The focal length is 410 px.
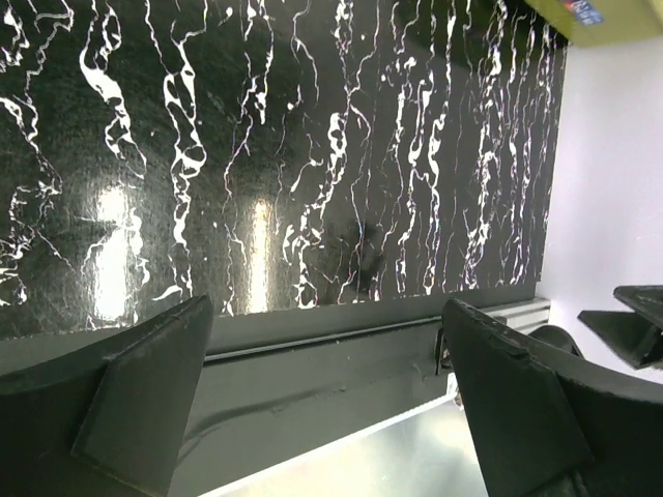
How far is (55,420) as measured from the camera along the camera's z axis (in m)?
0.066

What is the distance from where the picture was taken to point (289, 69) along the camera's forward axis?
1.228 feet

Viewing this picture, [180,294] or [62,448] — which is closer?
[62,448]

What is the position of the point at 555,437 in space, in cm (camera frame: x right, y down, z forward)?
(4.2, 3.5, 7.6)

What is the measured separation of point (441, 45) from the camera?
517 millimetres

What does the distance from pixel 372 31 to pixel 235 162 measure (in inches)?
8.75

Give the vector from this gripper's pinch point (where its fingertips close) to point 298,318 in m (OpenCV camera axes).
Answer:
(-0.034, 0.049, 0.271)

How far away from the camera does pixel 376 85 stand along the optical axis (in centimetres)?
44.9

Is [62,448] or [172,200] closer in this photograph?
[62,448]

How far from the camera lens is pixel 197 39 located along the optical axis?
0.316 m

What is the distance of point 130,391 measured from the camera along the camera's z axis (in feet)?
0.294

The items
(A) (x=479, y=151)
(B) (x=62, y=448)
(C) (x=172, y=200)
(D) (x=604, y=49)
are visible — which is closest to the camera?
(B) (x=62, y=448)

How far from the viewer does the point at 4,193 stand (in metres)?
0.251

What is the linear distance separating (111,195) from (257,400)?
0.228 meters

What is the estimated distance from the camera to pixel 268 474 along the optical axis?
0.410 m

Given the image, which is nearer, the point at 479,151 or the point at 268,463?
the point at 268,463

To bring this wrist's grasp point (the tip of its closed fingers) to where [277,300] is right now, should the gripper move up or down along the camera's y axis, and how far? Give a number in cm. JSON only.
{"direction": "down", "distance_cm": 2.8}

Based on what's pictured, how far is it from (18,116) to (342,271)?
30.7cm

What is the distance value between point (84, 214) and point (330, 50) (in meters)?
0.275

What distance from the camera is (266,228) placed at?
0.379 meters

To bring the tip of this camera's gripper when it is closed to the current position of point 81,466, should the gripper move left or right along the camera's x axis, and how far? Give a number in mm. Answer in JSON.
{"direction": "left", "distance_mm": 44}

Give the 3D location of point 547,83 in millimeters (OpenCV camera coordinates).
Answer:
(391, -308, 728)

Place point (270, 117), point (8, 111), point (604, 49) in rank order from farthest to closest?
point (604, 49), point (270, 117), point (8, 111)

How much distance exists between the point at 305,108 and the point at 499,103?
383 mm

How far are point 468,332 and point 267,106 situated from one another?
11.96 inches

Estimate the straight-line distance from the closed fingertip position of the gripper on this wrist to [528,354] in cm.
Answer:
7.4

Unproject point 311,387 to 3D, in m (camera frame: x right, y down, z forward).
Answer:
(-0.023, 0.146, 0.434)
